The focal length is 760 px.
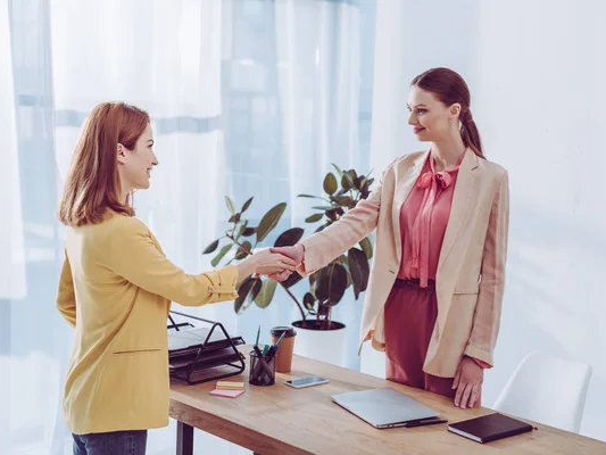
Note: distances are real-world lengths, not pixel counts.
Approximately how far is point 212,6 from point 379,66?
1067 mm

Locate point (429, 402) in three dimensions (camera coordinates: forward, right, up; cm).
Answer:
(199, 33, -46)

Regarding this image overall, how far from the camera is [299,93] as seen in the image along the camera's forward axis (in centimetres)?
390

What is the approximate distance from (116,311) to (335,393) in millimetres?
630

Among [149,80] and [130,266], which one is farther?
[149,80]

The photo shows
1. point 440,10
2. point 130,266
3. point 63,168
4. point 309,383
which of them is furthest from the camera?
point 440,10

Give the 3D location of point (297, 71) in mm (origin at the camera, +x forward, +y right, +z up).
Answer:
(3871, -29, 795)

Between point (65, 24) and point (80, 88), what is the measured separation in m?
0.25

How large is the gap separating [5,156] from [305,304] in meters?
1.39

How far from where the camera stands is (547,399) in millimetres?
2463

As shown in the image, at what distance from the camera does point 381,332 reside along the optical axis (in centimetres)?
226

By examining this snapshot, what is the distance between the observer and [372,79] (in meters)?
4.19

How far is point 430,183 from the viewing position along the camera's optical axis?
2.23 meters

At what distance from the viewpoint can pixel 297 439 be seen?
1693 millimetres

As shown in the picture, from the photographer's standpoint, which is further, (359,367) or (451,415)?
(359,367)

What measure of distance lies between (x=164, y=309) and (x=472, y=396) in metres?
0.83

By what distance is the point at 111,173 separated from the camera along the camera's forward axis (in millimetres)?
1821

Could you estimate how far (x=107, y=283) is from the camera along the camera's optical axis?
1.79 m

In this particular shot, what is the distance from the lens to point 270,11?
145 inches

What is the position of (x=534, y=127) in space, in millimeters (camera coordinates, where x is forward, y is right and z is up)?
(3386, 1034, 443)

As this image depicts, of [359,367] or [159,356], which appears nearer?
[159,356]

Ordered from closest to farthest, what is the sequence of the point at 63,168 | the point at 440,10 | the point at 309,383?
the point at 309,383 → the point at 63,168 → the point at 440,10

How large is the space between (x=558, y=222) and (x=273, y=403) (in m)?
1.90
